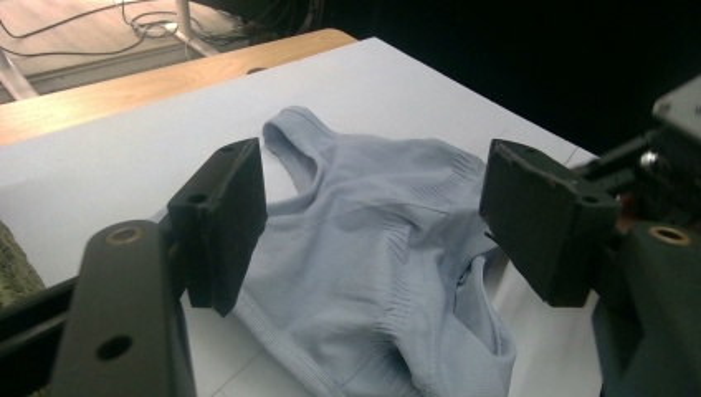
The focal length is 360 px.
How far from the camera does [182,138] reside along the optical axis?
1.237ft

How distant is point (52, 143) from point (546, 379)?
0.476 metres

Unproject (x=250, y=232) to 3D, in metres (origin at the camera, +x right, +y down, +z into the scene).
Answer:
(-0.027, 0.009, 0.099)

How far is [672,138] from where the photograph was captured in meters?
0.228

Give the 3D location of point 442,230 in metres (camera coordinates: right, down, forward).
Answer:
(0.078, 0.028, 0.305)

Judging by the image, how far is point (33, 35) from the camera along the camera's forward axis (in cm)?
159.7

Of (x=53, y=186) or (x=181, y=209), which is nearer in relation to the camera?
(x=181, y=209)

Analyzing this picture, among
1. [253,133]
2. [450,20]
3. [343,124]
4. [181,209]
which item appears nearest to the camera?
[181,209]

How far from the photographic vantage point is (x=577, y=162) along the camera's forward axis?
49.5 cm

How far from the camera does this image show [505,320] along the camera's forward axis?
30.2 centimetres

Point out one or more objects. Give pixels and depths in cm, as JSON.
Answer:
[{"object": "garment", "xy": [372, 248], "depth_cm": 28.6}]

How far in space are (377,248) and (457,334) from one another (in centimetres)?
8.4

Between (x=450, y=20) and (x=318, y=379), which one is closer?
(x=318, y=379)

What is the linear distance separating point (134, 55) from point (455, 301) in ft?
6.242

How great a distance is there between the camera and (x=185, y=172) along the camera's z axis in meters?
0.344

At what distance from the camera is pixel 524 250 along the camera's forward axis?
95mm

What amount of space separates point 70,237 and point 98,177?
0.067 metres

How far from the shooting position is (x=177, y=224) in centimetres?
7.7
